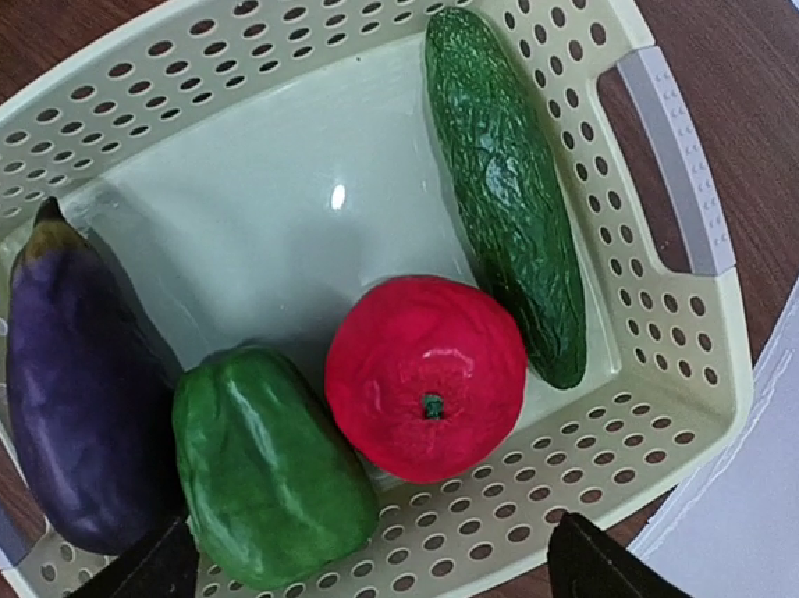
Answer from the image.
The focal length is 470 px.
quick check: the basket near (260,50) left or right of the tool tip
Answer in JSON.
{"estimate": "left"}

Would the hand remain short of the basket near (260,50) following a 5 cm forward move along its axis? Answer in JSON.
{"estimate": true}

